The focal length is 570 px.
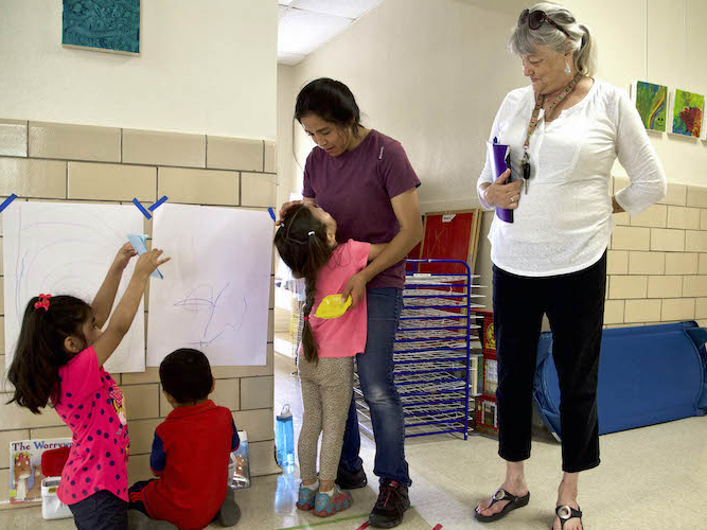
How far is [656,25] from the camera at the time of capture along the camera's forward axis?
9.10 ft

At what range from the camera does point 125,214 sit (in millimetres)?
1692

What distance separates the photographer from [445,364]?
2536mm

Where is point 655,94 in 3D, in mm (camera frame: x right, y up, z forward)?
(1447, 815, 2758)

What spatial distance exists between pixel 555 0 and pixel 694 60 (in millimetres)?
935

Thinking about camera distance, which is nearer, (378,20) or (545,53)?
(545,53)

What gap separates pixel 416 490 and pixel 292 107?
172 inches

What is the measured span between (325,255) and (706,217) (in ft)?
7.84

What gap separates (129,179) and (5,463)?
0.90 meters

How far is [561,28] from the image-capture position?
4.65 ft

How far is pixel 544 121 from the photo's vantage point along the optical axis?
1.52 meters

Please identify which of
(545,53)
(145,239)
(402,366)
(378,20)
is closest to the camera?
(545,53)

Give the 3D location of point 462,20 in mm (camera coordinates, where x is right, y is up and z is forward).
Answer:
(587, 1316, 3073)

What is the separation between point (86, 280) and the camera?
1.67 meters

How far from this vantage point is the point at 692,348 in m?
2.81

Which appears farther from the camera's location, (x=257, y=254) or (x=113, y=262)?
(x=257, y=254)

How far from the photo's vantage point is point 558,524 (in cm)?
155

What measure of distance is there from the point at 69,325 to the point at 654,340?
2.50 m

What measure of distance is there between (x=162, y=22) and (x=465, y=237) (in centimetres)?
177

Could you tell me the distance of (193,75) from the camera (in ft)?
5.82

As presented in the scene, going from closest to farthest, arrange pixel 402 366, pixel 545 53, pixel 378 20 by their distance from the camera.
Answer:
pixel 545 53 < pixel 402 366 < pixel 378 20

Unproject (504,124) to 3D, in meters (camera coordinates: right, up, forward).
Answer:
(0.43, 0.40, 1.64)
